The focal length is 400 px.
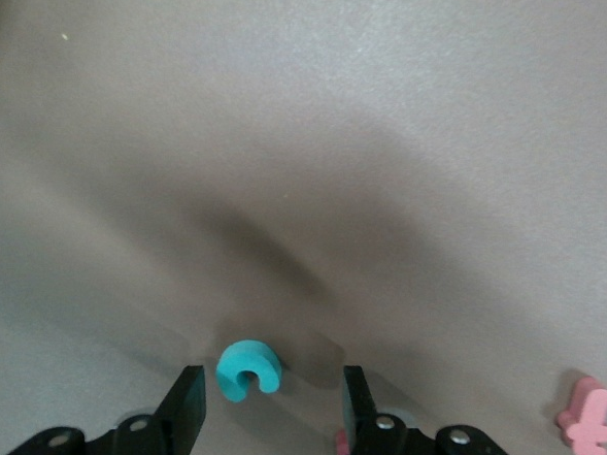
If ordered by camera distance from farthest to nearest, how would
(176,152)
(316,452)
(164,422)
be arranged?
(316,452)
(176,152)
(164,422)

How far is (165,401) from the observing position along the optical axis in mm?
127

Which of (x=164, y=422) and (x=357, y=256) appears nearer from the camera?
(x=164, y=422)

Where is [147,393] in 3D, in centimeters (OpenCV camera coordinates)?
(-6.6, 7.1, 16.6)

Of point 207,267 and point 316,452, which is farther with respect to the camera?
point 316,452

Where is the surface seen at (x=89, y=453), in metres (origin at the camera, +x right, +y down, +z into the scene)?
(-0.058, 0.061, 0.106)

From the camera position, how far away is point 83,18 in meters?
0.13

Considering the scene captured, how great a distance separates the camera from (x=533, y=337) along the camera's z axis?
0.15m

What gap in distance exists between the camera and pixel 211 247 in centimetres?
14.7

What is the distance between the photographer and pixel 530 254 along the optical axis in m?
0.14

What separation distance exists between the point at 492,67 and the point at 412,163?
0.123 ft

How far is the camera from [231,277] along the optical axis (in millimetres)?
150

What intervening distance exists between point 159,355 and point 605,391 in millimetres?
172

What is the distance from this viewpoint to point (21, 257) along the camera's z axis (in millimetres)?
152

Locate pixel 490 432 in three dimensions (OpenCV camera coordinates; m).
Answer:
(0.077, 0.085, 0.163)

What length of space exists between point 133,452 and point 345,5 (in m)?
0.14

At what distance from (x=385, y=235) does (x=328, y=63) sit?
6.1 centimetres

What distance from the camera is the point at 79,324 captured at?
6.26 inches

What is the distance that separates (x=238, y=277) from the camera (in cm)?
15.0

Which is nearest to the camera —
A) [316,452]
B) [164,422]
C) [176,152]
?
[164,422]

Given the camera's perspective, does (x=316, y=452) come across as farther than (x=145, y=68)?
Yes

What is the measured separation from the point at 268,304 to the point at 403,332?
53 mm

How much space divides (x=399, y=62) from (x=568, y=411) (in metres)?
0.15
